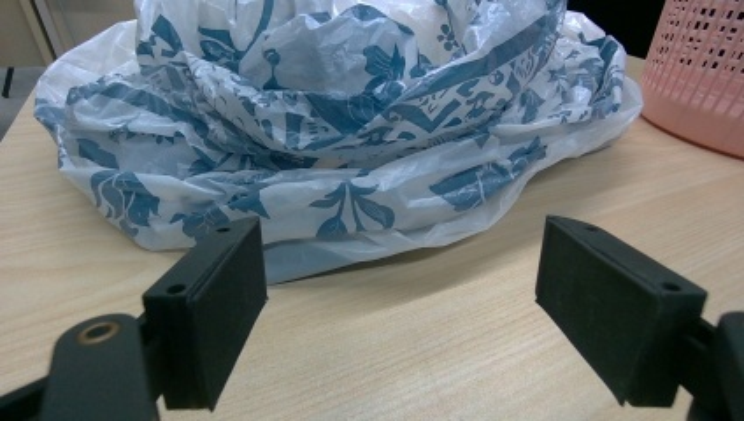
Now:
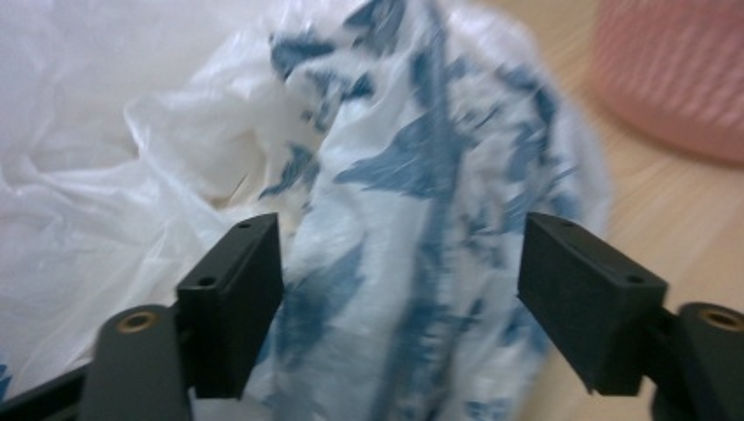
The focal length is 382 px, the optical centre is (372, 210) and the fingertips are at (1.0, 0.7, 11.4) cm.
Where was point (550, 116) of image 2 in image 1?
[610, 58]
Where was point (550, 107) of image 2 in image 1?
[612, 49]
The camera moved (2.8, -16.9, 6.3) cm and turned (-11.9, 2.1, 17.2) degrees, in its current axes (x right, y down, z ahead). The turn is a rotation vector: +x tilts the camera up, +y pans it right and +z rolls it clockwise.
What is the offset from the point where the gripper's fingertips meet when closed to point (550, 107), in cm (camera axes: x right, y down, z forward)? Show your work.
In image 1: (612, 49)
Lens distortion: small
Without the rotation = (612, 49) rotated by (11.9, -2.1, -17.2) degrees = (548, -123)
Disparity in y = -123 - 107 = -230 px
Pixels from centre = -123 - 210 = -333 px
Depth = (focal length × move down - pixels from centre × move ahead) / disparity = (382 × (-16.9) - (-333) × 6.3) / (-230) = (-6455.8 - (-2097.9)) / (-230) = -4357.9 / (-230) = 18.9 cm
Right of the camera = (x - centre x) × depth / focal length = (550 - 372) × 18.9 / 382 = 8.8 cm
Down from the camera = (y - centre y) × depth / focal length = (107 - 210) × 18.9 / 382 = -5.1 cm
Offset = (right, down, depth) - fingertips = (8.8, -5.1, 18.9) - (1.0, 0.7, 11.4) = (7.8, -5.8, 7.5) cm
Between the fingers? no
